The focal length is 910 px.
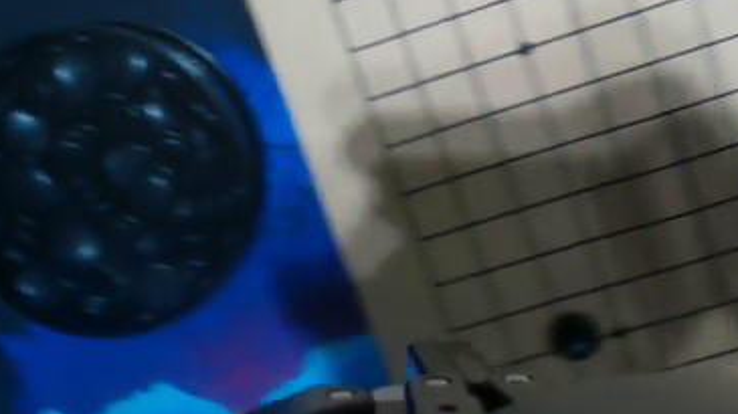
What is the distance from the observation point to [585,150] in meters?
0.407

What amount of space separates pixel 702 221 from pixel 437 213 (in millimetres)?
114

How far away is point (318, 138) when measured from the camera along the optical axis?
0.406 m

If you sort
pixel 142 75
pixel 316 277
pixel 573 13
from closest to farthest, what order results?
pixel 142 75 → pixel 573 13 → pixel 316 277

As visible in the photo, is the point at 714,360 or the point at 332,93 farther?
the point at 714,360

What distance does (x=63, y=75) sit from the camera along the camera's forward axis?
0.358 meters

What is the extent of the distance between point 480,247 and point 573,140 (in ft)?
0.205

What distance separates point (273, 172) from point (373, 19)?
0.082 m

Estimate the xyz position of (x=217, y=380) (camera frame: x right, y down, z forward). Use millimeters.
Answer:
(-73, 83, 438)

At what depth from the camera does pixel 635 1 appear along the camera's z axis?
15.37 inches

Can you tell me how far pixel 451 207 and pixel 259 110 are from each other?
0.096m

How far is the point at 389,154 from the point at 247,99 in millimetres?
68

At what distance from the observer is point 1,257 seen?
0.373m

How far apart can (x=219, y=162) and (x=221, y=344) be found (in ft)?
0.355

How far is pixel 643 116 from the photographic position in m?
0.403

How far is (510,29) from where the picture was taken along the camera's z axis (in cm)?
39.4

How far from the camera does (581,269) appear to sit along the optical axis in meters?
0.422

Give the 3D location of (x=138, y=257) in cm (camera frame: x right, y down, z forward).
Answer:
(-9.6, 2.1, 37.6)

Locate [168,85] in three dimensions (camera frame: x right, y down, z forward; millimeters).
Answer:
(-80, -48, 357)

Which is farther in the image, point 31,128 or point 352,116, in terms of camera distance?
point 352,116

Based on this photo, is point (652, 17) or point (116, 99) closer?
point (116, 99)

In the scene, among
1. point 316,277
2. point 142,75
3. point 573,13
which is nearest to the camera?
point 142,75

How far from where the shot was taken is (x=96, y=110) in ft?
1.192
